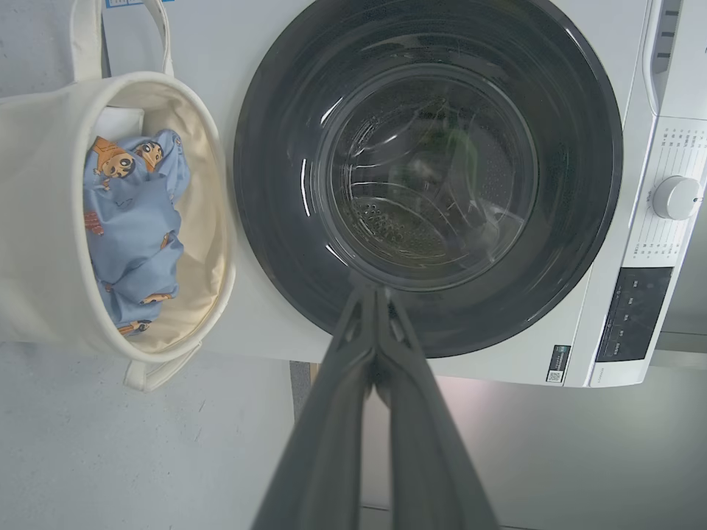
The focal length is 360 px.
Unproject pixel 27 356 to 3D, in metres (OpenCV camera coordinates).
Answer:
(-0.417, 0.118, 0.483)

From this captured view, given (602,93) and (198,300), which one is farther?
(198,300)

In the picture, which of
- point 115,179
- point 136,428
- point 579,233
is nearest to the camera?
point 115,179

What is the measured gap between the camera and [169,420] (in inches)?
30.44

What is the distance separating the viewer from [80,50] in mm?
330

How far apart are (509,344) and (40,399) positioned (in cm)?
65.5

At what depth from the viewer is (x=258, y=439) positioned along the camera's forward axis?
121.9 centimetres

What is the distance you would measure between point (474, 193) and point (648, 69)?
0.25 meters

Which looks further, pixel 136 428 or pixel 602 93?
pixel 136 428

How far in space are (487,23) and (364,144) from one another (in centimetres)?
21.6

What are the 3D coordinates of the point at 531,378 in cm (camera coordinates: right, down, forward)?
(27.6, 17.8, 54.0)

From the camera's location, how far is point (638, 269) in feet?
1.53

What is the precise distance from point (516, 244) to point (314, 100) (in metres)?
0.33

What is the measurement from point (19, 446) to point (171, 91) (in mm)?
486

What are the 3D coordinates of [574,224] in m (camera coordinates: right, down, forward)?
(0.283, -0.051, 0.438)

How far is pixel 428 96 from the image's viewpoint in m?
0.47

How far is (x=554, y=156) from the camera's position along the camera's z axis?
0.43m

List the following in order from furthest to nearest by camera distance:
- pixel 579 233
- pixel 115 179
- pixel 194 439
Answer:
pixel 194 439 → pixel 579 233 → pixel 115 179

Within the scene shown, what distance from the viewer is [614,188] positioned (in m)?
0.41

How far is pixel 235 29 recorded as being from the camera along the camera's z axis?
47.6 cm

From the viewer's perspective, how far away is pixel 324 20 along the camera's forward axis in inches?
16.77

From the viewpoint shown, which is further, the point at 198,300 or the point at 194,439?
the point at 194,439

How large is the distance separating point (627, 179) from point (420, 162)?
0.27m
